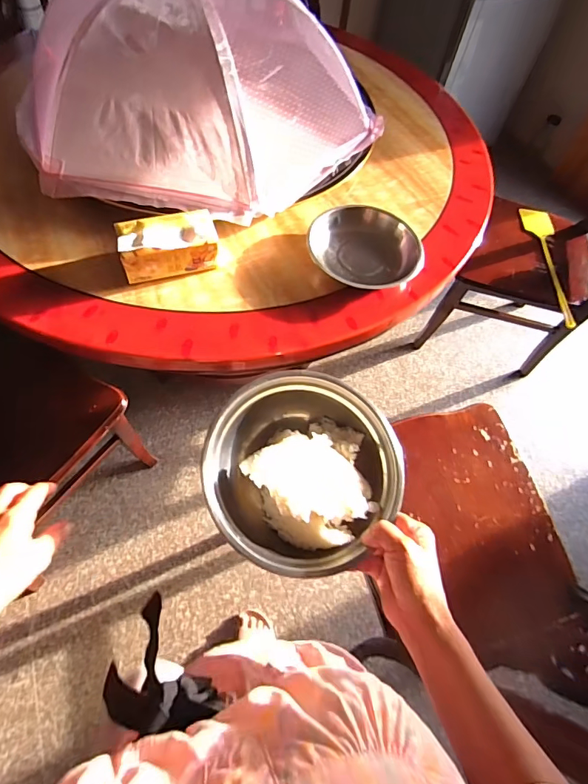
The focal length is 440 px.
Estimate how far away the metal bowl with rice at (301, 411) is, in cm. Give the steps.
Edge pixels: (302, 371), (302, 578)
Physical size ≈ 22.4 cm
Size in the image = 578 - 371 = 207 px
Distance from the camera = focal length × physical size / size in the image = 440 × 22.4 / 207 = 47.6 cm
